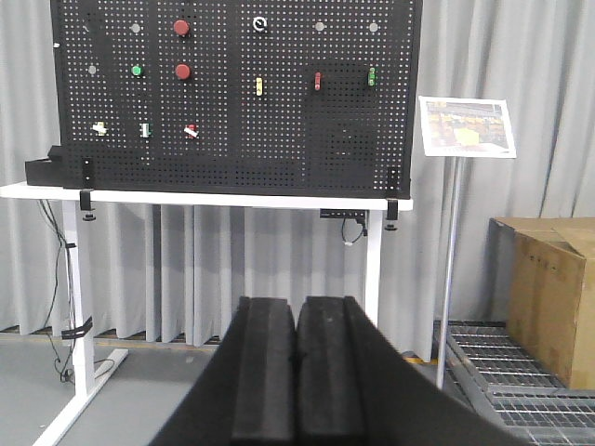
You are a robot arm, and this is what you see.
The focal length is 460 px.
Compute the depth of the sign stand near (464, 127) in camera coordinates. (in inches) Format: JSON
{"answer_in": 59}
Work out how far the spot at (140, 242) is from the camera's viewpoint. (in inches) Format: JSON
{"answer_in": 84}
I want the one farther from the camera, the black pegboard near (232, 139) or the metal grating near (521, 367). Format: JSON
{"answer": "metal grating"}
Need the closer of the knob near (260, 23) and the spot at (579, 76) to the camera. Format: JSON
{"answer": "knob near (260, 23)"}
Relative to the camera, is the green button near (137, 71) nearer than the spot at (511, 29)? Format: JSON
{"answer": true}
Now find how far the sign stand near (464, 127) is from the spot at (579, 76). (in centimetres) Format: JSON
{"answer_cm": 86}
